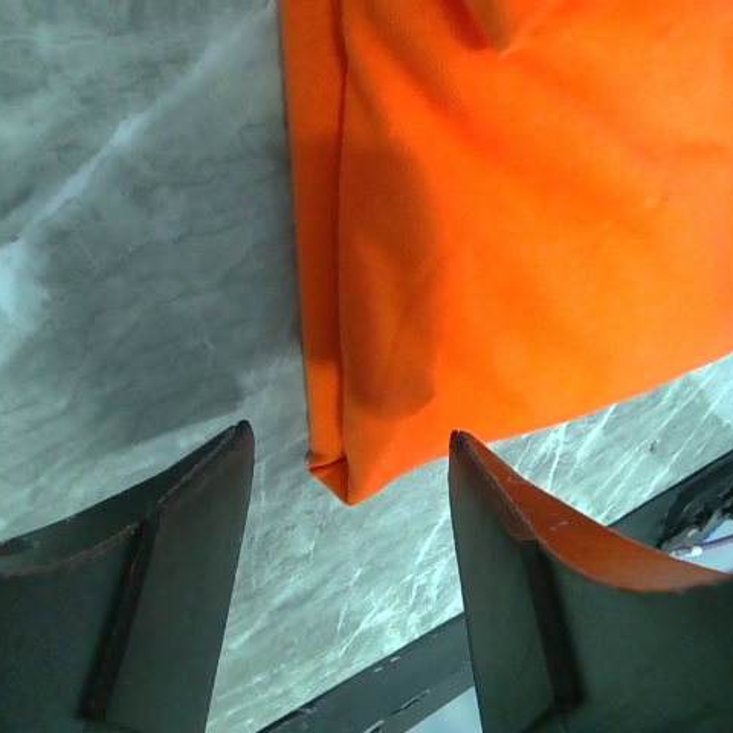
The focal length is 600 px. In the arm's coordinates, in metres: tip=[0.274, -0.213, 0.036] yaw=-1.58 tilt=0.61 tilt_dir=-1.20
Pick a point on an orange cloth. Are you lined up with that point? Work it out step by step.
Orange cloth: at (564, 199)
Going straight down, the gripper lands at: (305, 389)
Error right in the picture: about 0.061 m
Error up in the picture: about 0.050 m
Picture right, in the arm's axes = (cos(yaw), sin(yaw)) = (cos(-1.58), sin(-1.58)) = (-0.009, -1.000)
Picture up, in the arm's axes = (-sin(yaw), cos(yaw)) = (1.000, -0.009)
Move = error right * picture right + error up * picture up = 0.061 * (-0.009, -1.000) + 0.050 * (1.000, -0.009) = (0.049, -0.061) m
Target = tip + move = (0.274, -0.213) + (0.049, -0.061) = (0.323, -0.274) m
Length of the move = sqrt(0.049^2 + (-0.061)^2) = 0.078 m
Lined up (within 0.02 m)? 0.078 >= 0.02, so no
